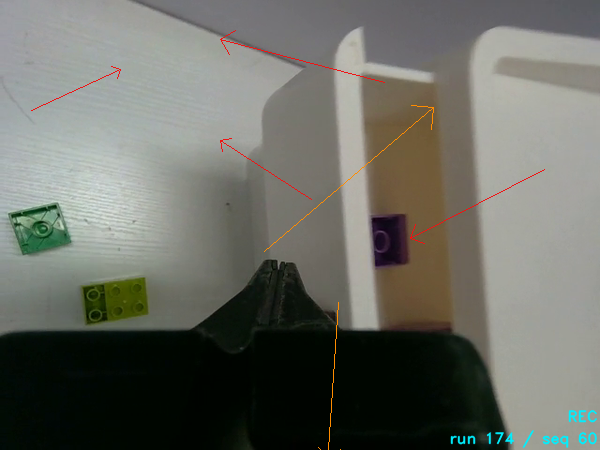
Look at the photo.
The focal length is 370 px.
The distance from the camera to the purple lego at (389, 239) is 0.219 meters.
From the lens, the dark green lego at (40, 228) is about 0.286 meters away.
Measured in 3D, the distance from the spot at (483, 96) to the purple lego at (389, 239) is 0.089 meters.
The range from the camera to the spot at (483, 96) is 0.175 meters.
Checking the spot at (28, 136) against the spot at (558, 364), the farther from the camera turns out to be the spot at (28, 136).
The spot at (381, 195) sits 0.233 meters from the camera.
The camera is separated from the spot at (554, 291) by 0.213 meters.
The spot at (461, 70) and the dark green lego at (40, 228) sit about 0.309 meters from each other.
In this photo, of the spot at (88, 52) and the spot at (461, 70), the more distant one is the spot at (88, 52).
